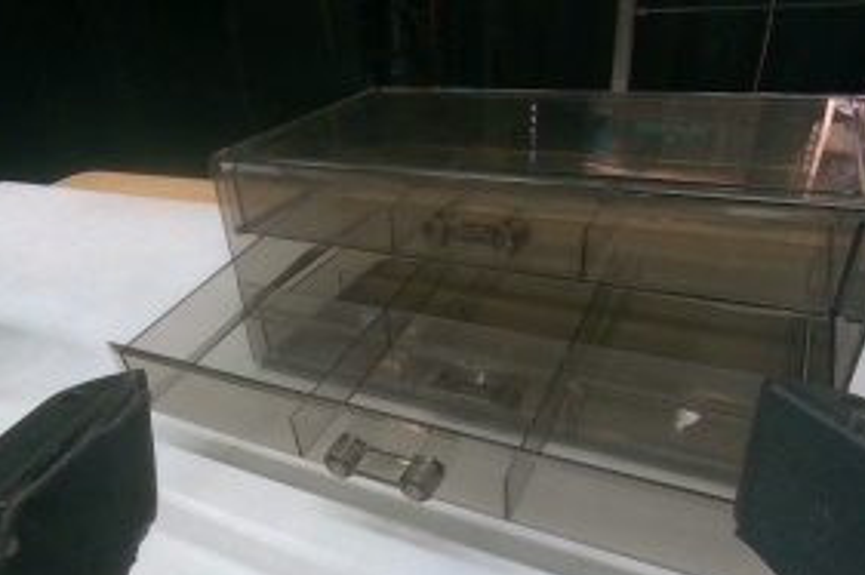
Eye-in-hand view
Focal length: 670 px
Is the box or the lowest drawer handle seen at x=417, y=471 the nearer one? The lowest drawer handle.
Can you estimate how wide the box actually is? Approx. 23.4 cm.
